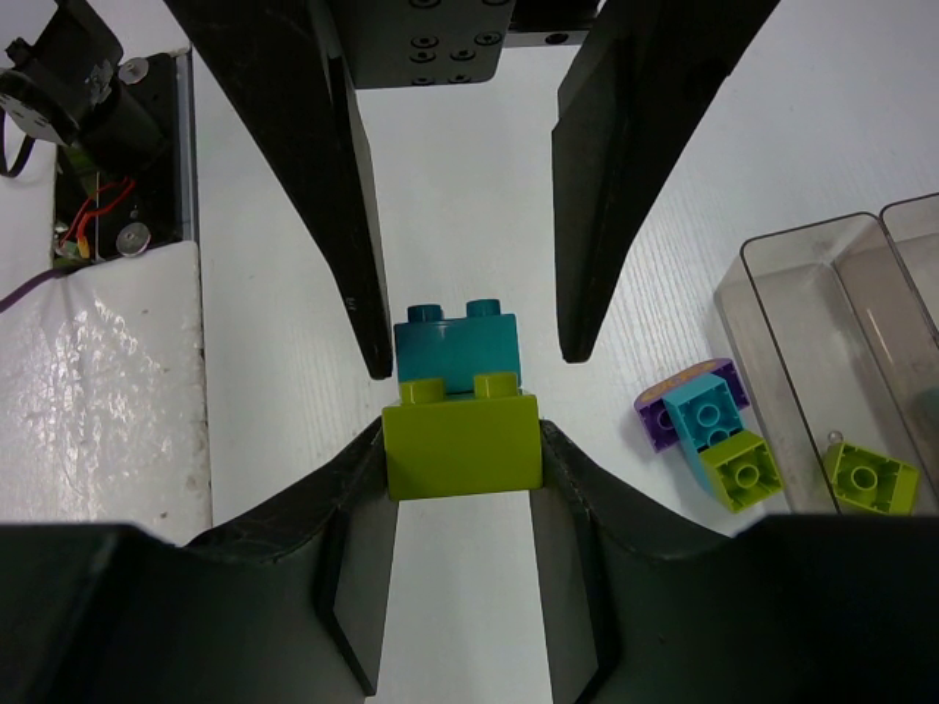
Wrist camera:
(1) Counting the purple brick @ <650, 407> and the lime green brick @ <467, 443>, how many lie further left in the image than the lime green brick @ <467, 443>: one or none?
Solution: none
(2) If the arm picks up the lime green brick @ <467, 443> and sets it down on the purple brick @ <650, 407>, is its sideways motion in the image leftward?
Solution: no
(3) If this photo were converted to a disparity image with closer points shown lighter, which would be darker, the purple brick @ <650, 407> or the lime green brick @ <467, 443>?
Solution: the purple brick
